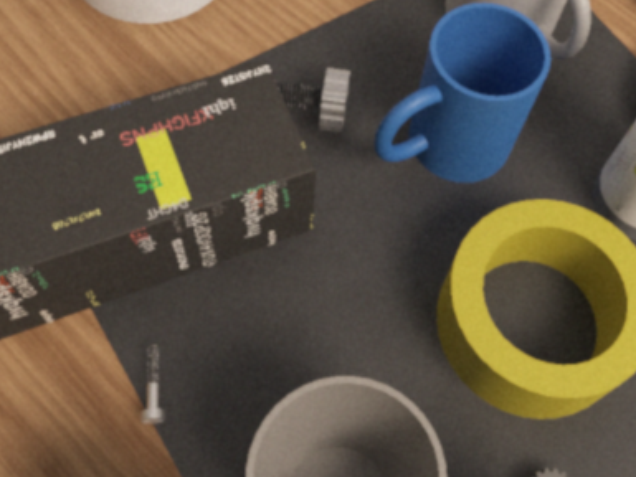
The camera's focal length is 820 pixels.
which is deeper the bolt at (x=321, y=98) or the box at (x=81, y=210)
(A) the bolt
(B) the box
(A)

How far is pixel (x=555, y=53) from me, looking through this camera?
(A) 50 centimeters
(B) 9 centimeters
(C) 28 centimeters
(D) 16 centimeters
(A)

At what distance from the camera does pixel (x=440, y=122) appear?
(A) 46 centimeters
(B) 70 centimeters
(C) 19 centimeters
(D) 29 centimeters
(A)

how much deeper in the frame is pixel (x=113, y=98) than pixel (x=443, y=406)
(A) 8 centimeters
(B) 4 centimeters
(A)

